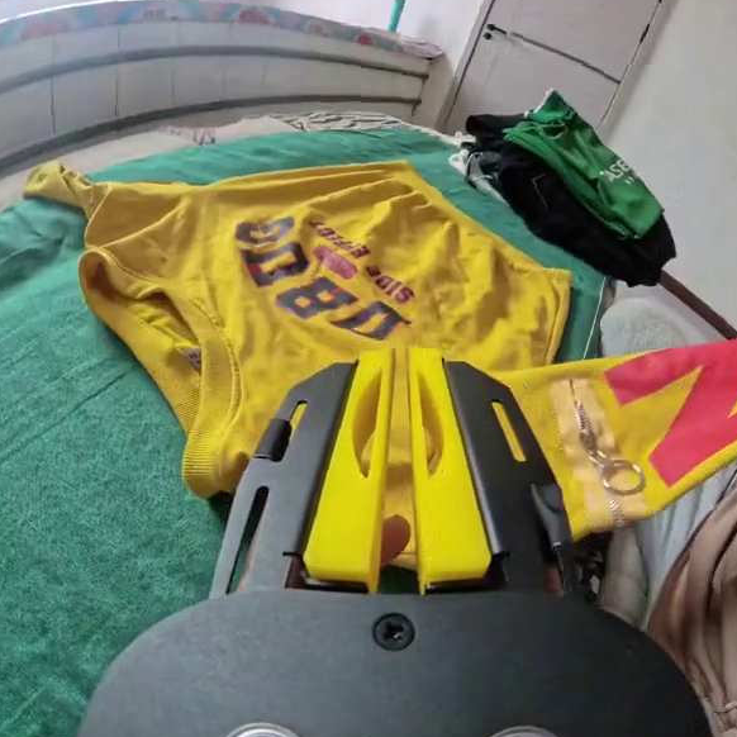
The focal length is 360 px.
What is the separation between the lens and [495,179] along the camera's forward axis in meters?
0.728

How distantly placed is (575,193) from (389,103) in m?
2.068

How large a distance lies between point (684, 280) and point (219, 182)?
289.9 cm

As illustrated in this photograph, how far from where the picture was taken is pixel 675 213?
1710 mm

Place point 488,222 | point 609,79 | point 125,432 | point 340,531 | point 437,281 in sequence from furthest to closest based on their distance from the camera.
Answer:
1. point 609,79
2. point 488,222
3. point 437,281
4. point 125,432
5. point 340,531

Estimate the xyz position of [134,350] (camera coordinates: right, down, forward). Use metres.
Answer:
(-0.194, -0.014, 0.263)

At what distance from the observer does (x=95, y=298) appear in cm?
27.8

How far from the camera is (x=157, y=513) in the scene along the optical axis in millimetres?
198

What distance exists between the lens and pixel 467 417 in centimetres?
9.3

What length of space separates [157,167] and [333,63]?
1578 mm

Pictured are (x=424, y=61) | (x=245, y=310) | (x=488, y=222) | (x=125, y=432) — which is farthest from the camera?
(x=424, y=61)

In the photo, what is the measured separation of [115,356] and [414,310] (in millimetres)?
296

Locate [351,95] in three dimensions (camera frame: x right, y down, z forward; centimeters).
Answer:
(-13.6, -156.3, 170.8)

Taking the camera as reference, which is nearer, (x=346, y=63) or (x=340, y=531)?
(x=340, y=531)

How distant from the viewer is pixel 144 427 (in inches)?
9.20

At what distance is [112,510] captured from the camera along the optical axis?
0.626ft

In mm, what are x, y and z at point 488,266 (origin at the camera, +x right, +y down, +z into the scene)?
(160, -138, 453)

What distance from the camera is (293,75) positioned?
1313 mm

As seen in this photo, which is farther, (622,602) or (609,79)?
(609,79)

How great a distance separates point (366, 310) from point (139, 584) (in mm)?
305

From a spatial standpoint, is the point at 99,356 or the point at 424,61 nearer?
the point at 99,356

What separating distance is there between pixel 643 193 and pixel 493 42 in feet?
6.964

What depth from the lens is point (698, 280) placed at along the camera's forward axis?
5.990ft
